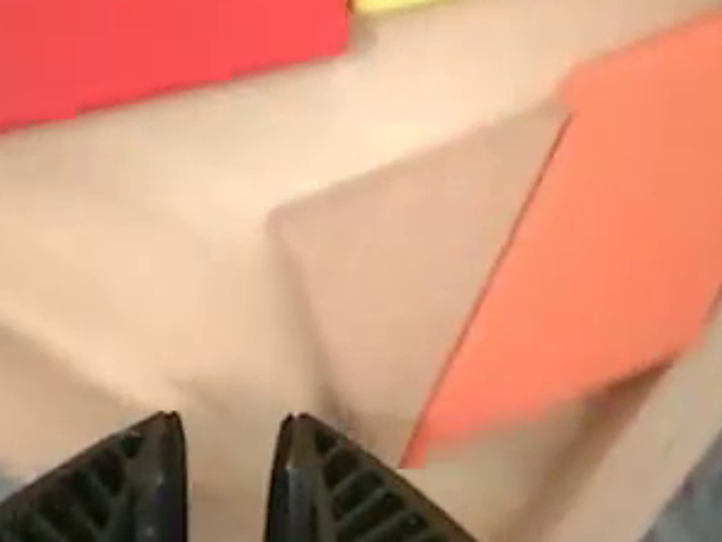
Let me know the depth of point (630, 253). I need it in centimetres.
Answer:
13.0 centimetres
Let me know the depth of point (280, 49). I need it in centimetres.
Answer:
11.6 centimetres
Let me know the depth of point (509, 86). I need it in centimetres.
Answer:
12.8 centimetres
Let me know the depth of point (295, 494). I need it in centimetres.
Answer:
11.2 centimetres
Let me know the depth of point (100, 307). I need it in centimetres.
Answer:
12.4 centimetres
